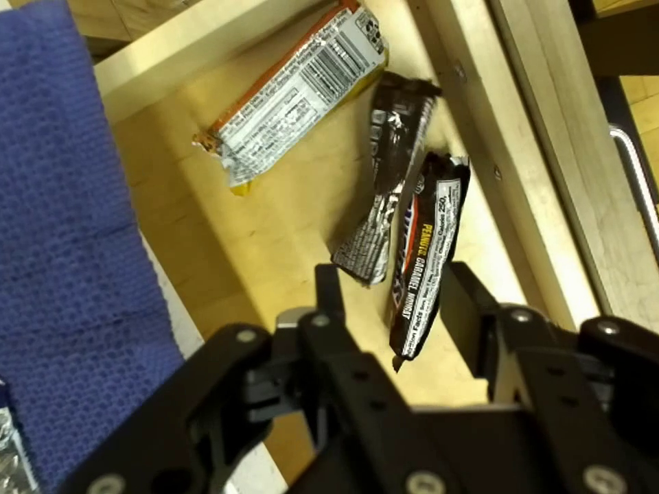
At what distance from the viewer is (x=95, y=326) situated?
7.33 inches

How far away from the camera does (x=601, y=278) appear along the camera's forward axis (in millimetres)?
210

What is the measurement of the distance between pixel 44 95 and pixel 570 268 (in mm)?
219

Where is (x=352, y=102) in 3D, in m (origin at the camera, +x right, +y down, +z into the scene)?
(0.014, -0.087, 0.303)

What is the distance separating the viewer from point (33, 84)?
16.2cm

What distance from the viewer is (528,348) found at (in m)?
0.109

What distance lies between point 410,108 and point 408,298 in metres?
0.113

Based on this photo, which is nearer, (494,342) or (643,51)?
(494,342)

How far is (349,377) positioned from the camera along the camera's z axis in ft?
0.312

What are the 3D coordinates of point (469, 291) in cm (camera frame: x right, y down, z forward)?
(3.9, 1.2, 14.4)

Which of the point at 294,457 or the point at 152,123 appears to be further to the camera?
the point at 294,457

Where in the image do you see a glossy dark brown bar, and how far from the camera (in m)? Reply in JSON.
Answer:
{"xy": [388, 175], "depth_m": 0.285}

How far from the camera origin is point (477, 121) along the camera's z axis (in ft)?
0.913

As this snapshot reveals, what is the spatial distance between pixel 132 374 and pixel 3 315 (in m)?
0.057

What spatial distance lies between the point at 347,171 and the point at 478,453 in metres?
0.246

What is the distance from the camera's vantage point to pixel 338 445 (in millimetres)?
85

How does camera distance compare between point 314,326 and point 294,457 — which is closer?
point 314,326

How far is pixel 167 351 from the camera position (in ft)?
0.607
